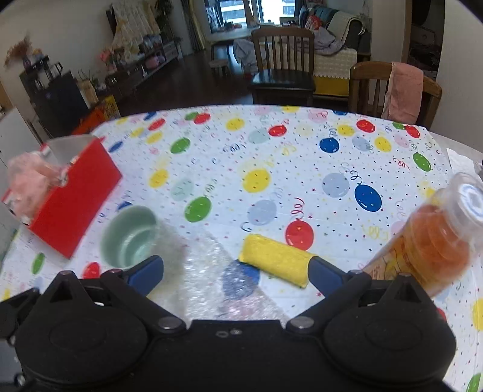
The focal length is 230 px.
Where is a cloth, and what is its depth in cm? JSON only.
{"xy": [286, 261], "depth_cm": 23.2}
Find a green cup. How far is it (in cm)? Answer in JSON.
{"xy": [128, 238], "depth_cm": 25.5}
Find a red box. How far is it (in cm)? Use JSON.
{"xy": [69, 208], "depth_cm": 29.0}
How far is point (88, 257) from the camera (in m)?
0.299
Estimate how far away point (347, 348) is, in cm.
4.5
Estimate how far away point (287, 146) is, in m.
0.376
